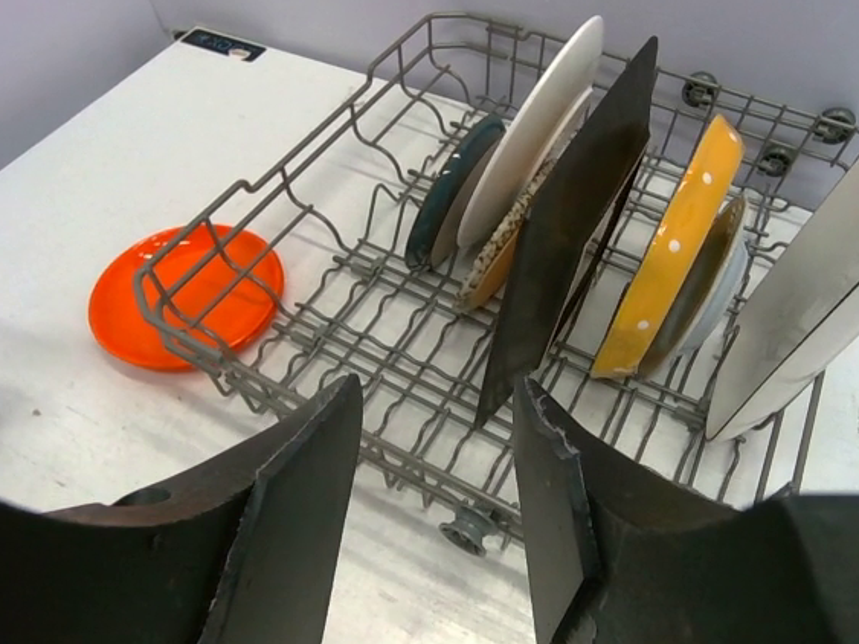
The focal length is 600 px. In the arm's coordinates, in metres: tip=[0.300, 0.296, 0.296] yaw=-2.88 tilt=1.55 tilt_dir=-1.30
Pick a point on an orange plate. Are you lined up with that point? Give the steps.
Orange plate: at (241, 316)
Going straight down, the gripper lands at: (456, 627)
Offset right in the picture ≈ -0.180 m
Offset up in the picture ≈ 0.225 m
Picture right, in the arm's axes = (cos(yaw), sin(yaw)) = (cos(-2.88), sin(-2.88)) = (-0.966, -0.259)
Picture up, in the arm's axes = (-sin(yaw), cos(yaw)) = (0.259, -0.966)
Move = offset right × picture right + offset up × picture up = -0.180 × (-0.966, -0.259) + 0.225 × (0.259, -0.966) = (0.232, -0.171) m
New position = tip + move = (0.300, 0.296) + (0.232, -0.171) = (0.532, 0.125) m
Distance to move = √(0.232² + (-0.171)²) = 0.288 m
Lined up (within 0.02 m)? 0.288 ≥ 0.02, so no
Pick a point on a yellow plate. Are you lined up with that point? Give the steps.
Yellow plate: at (699, 194)
Going straight down, the gripper lands at: (456, 627)
Offset right in the picture ≈ 0.133 m
Offset up in the picture ≈ 0.181 m
Picture right, in the arm's axes = (cos(yaw), sin(yaw)) = (cos(-2.88), sin(-2.88)) = (-0.966, -0.259)
Picture up, in the arm's axes = (-sin(yaw), cos(yaw)) = (0.259, -0.966)
Move = offset right × picture right + offset up × picture up = 0.133 × (-0.966, -0.259) + 0.181 × (0.259, -0.966) = (-0.082, -0.209) m
New position = tip + move = (0.300, 0.296) + (-0.082, -0.209) = (0.218, 0.087) m
Distance to move = √((-0.082)² + (-0.209)²) = 0.225 m
Lined up (within 0.02 m)? 0.225 ≥ 0.02, so no
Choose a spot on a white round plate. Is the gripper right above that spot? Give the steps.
White round plate: at (568, 80)
Going straight down, the gripper lands at: (456, 627)
Offset right in the picture ≈ 0.072 m
Offset up in the picture ≈ 0.292 m
Picture right, in the arm's axes = (cos(yaw), sin(yaw)) = (cos(-2.88), sin(-2.88)) = (-0.966, -0.259)
Picture up, in the arm's axes = (-sin(yaw), cos(yaw)) = (0.259, -0.966)
Move = offset right × picture right + offset up × picture up = 0.072 × (-0.966, -0.259) + 0.292 × (0.259, -0.966) = (0.006, -0.301) m
New position = tip + move = (0.300, 0.296) + (0.006, -0.301) = (0.306, -0.005) m
Distance to move = √(0.006² + (-0.301)²) = 0.301 m
Lined up (within 0.02 m)? 0.301 ≥ 0.02, so no
